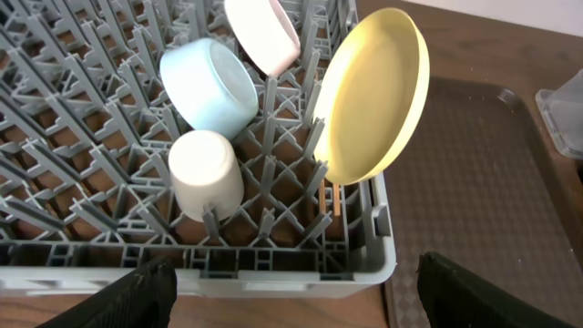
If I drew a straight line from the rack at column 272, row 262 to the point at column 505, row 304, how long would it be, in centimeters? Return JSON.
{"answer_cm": 28.9}

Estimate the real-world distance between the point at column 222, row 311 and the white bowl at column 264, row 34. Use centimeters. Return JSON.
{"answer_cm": 31.6}

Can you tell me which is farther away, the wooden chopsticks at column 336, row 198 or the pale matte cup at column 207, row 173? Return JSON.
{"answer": "wooden chopsticks"}

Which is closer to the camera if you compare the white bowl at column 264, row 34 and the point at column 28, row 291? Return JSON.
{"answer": "point at column 28, row 291"}

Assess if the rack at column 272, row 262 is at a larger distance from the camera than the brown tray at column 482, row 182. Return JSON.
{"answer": false}

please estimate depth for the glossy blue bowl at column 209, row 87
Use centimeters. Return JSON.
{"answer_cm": 29.2}

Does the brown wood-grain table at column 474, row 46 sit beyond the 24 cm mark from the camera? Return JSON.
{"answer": true}

